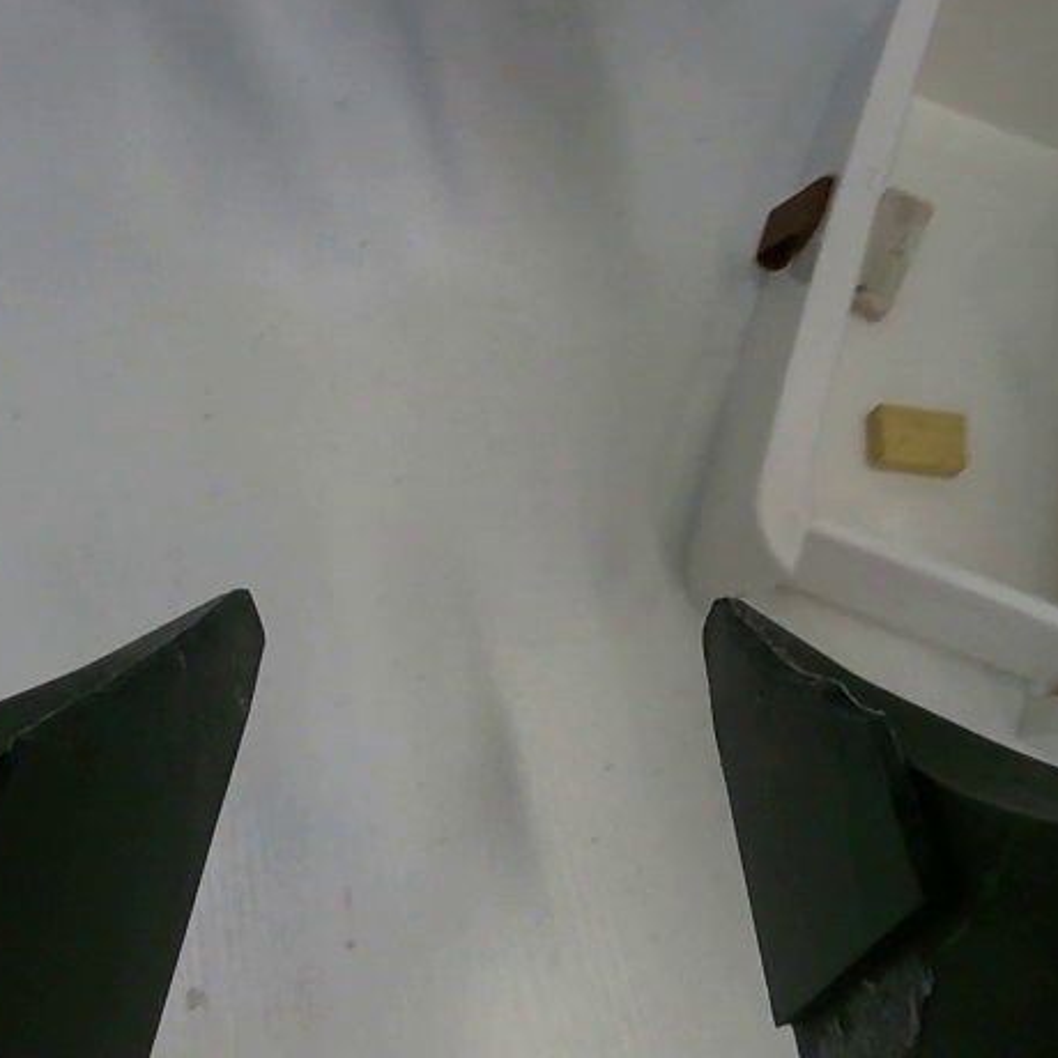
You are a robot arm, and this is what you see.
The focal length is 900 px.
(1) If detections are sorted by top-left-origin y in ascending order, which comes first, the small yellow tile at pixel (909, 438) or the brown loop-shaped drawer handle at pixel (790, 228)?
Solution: the brown loop-shaped drawer handle
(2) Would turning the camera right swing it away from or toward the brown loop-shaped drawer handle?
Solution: toward
